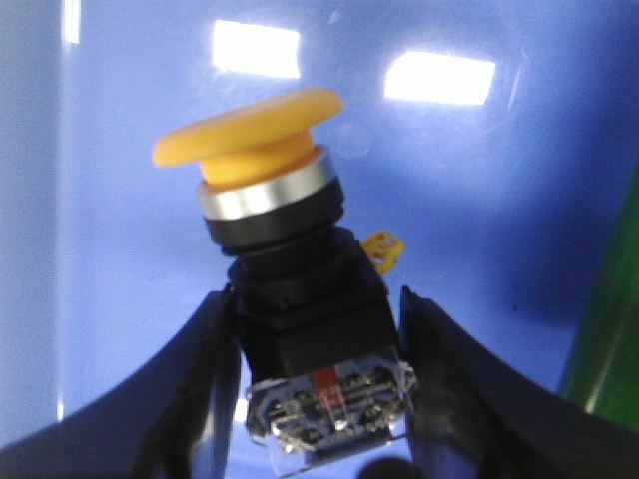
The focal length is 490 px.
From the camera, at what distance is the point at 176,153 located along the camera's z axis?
96mm

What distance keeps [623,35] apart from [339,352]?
131 mm

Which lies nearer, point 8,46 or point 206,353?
point 206,353

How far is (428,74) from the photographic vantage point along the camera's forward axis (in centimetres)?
16.0

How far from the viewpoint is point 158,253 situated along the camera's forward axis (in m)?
0.19

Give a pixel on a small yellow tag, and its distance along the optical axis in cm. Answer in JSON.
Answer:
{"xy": [384, 250], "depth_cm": 13.4}

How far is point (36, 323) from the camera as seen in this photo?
193mm

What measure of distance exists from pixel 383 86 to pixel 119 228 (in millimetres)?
111

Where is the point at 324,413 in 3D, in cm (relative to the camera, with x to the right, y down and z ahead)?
(0.1, 4.4, 10.9)

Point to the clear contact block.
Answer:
(329, 404)

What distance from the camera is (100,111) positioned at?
0.572 ft

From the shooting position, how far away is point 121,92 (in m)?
0.17

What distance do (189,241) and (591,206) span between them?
0.14 meters

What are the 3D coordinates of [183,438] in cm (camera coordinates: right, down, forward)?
(-2.1, 3.4, 7.6)

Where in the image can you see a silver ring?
[265, 191]

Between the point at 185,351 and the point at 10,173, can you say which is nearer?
the point at 185,351

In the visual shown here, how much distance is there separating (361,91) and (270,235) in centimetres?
8.2

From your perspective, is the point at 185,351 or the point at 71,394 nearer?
the point at 185,351

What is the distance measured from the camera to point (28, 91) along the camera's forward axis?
0.542 feet

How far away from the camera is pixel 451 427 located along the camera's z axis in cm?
8.9
